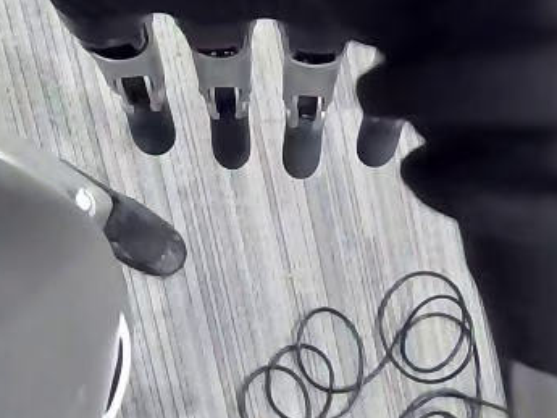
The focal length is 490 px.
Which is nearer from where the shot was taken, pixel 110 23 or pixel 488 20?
pixel 488 20

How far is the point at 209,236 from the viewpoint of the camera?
592mm

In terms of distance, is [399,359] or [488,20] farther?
[399,359]

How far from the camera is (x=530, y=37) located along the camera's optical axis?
0.160 feet

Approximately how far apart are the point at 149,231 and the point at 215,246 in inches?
3.37

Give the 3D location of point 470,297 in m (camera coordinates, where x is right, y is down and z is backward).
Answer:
(0.306, 0.142, -0.775)

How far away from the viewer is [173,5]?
0.280 feet

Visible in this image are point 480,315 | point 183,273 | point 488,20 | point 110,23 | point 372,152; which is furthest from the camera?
point 480,315

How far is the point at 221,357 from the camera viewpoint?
0.596 m

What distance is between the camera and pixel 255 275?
2.027ft

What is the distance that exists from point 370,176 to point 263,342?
27.5 centimetres

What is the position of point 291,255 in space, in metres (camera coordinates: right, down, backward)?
(0.017, 0.062, -0.641)

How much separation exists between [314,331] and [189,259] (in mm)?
199

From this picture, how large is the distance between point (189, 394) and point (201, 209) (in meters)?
0.222

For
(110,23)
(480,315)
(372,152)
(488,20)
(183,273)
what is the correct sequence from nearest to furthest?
(488,20) → (110,23) → (372,152) → (183,273) → (480,315)

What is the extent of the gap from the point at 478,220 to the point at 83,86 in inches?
21.42

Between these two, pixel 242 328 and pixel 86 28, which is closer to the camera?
pixel 86 28

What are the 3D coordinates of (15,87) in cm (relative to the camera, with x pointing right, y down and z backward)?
(-27.0, -12.4, -50.4)

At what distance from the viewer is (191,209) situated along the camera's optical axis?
583 millimetres

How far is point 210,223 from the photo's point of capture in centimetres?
59.4

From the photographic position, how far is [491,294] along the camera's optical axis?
0.218 feet

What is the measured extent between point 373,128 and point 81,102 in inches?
17.98

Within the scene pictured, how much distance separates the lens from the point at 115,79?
13.1 cm
